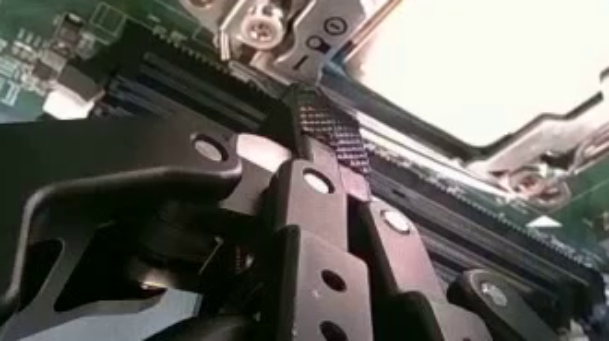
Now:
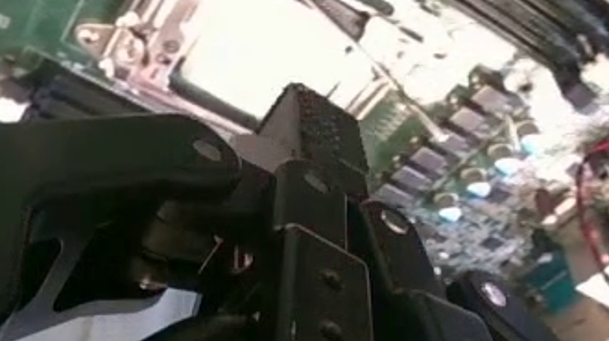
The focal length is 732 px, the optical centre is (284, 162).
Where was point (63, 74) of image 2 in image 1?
[156, 51]
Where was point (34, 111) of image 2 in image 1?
[107, 105]
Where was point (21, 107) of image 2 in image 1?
[88, 102]
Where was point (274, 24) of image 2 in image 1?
[518, 2]
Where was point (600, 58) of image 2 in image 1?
out of view
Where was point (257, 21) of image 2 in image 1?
out of view
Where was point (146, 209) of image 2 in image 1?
on the gripper
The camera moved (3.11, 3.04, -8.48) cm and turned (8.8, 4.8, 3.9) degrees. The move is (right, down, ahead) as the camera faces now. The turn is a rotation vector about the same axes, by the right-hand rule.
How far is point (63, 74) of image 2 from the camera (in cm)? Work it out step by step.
Match in image 1: (156, 51)
Lens distortion: small
Corrected for the turn = (156, 51) rotated by (-8.8, -4.8, -3.9) degrees = (90, 174)
Shift in y = 174 - 74 = 100 px
Pixels from centre = 174 - 162 = 12 px
Depth = (focal length * move down - pixels from centre * move ahead) / shift = (732 * 3.04 - 12 * (-8.48)) / 100 = (2225.28 - (-101.76)) / 100 = 2327.04 / 100 = 23.3 cm
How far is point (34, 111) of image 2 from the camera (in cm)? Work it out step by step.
Match in image 1: (107, 105)
Lens distortion: small
Corrected for the turn = (107, 105) rotated by (-8.8, -4.8, -3.9) degrees = (41, 232)
Shift in y = 232 - 111 = 121 px
Pixels from centre = 232 - 162 = 70 px
Depth = (focal length * move down - pixels from centre * move ahead) / shift = (732 * 3.04 - 70 * (-8.48)) / 121 = (2225.28 - (-593.6)) / 121 = 2818.88 / 121 = 23.3 cm
